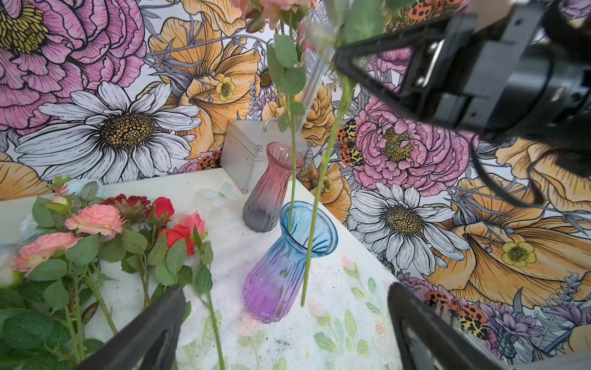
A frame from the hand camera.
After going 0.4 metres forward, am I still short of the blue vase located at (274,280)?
No
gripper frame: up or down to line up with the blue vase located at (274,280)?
Down
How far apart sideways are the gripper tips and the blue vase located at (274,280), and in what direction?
0.026 metres to the left
